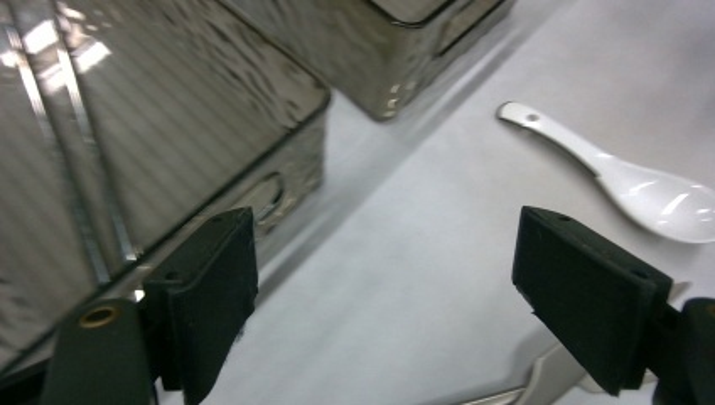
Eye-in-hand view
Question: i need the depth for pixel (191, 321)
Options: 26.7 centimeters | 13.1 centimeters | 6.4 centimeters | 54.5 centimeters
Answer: 6.4 centimeters

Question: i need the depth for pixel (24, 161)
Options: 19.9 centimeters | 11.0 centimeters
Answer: 19.9 centimeters

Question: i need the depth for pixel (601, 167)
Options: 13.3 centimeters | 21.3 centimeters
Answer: 21.3 centimeters

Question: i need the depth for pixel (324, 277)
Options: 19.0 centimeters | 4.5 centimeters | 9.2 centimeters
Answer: 19.0 centimeters

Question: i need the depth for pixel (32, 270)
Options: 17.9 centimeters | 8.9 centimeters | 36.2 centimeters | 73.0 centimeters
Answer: 17.9 centimeters

